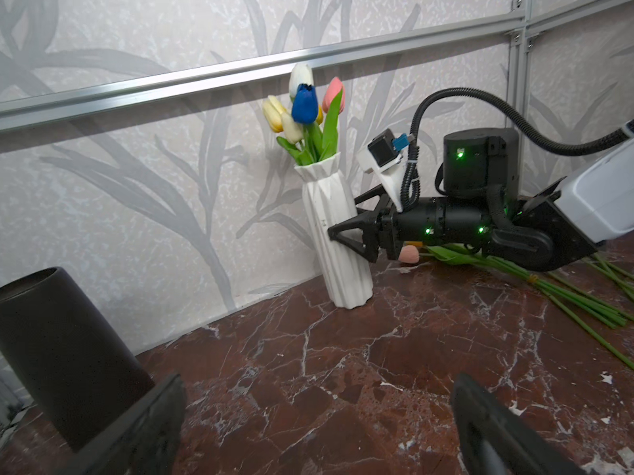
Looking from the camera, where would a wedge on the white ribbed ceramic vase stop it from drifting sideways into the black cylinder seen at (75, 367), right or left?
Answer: left
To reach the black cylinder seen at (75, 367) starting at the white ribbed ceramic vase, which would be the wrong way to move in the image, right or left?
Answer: right
